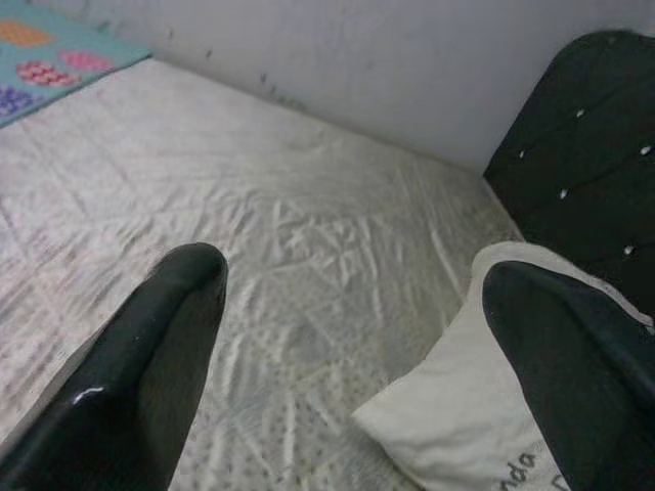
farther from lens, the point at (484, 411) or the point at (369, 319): the point at (369, 319)
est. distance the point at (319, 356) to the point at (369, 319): 14 centimetres
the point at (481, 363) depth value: 53 centimetres
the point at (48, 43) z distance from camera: 110 centimetres
